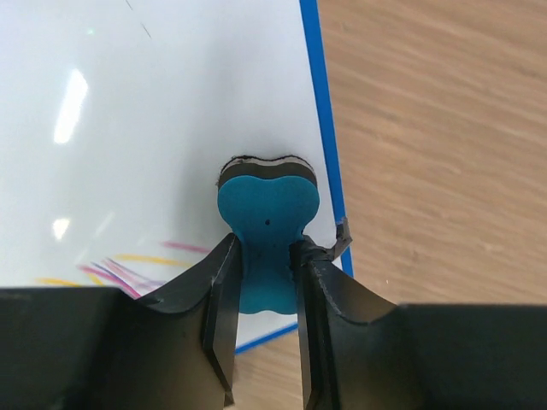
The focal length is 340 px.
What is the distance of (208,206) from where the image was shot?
0.469 ft

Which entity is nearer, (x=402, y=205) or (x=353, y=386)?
(x=353, y=386)

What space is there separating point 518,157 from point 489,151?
2.3 cm

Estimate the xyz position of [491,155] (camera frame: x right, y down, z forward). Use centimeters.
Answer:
(16.0, -3.7, 24.4)

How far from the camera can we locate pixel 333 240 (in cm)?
16.5

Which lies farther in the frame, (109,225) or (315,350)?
(109,225)

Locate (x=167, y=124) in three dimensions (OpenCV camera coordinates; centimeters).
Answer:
(-4.1, -3.1, 12.8)

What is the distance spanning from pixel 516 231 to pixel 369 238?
0.108 m

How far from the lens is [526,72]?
254mm

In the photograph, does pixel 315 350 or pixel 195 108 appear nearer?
pixel 315 350

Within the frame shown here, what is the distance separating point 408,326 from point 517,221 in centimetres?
26.1

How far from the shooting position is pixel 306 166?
13.0cm

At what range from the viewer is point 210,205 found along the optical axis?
143mm

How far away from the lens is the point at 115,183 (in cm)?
13.1

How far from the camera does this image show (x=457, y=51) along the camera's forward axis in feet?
0.831

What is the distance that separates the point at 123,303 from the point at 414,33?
28.6 centimetres

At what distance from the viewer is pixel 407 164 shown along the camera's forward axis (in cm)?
23.9

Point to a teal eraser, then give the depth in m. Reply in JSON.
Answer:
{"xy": [267, 231], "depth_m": 0.128}
